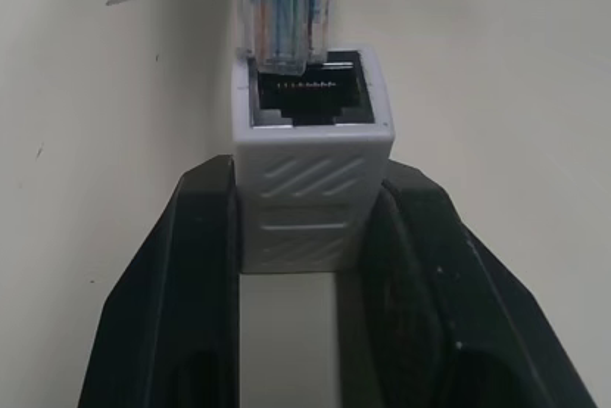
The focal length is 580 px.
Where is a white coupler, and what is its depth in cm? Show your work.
Pixel: (309, 152)
Opposite edges: (236, 164), (388, 158)
Span in pixels = √((388 − 236)² + (164 − 158)²) = 152 px
Real span ≈ 1.9 cm
Depth = focal length × real span / span in pixels = 580 × 1.9 / 152 = 7.2 cm
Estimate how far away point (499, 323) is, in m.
0.061
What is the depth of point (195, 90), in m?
0.125
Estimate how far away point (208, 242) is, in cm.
7.0
